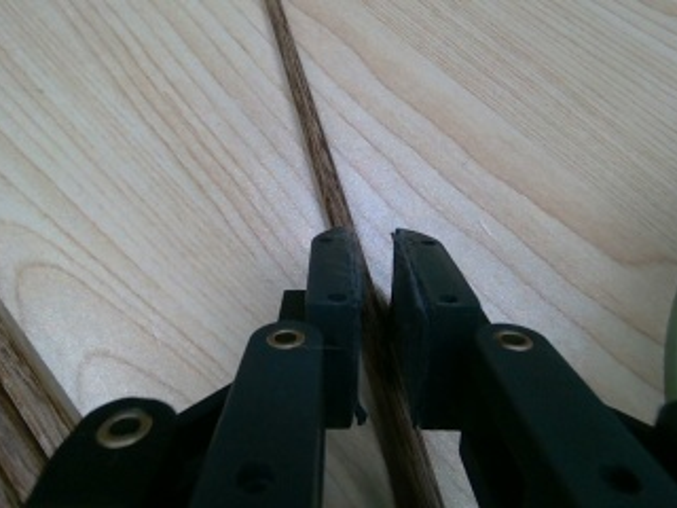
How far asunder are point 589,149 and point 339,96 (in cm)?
7.7

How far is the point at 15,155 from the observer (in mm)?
125

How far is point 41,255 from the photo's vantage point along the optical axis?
113 millimetres

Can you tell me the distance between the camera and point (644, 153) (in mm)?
139

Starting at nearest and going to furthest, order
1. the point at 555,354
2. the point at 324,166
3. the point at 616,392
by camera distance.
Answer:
1. the point at 555,354
2. the point at 616,392
3. the point at 324,166

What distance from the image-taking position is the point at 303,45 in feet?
0.491

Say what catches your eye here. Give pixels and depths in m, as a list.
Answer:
- thin chopstick (312, 117): 0.137 m

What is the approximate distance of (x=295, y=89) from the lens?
0.141m

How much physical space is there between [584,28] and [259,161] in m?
0.127

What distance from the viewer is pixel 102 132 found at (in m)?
0.130

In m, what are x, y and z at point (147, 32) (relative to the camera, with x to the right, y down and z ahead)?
(-0.062, -0.072, 0.149)

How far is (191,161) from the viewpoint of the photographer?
12.8 centimetres

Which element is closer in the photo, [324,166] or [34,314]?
[34,314]

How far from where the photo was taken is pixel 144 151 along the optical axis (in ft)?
0.420

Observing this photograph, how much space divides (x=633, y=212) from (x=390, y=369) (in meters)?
0.089

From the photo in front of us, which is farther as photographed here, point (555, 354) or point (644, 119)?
point (644, 119)

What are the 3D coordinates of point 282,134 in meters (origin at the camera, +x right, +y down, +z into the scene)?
(-0.016, -0.035, 0.134)

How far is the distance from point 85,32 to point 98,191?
0.207 feet
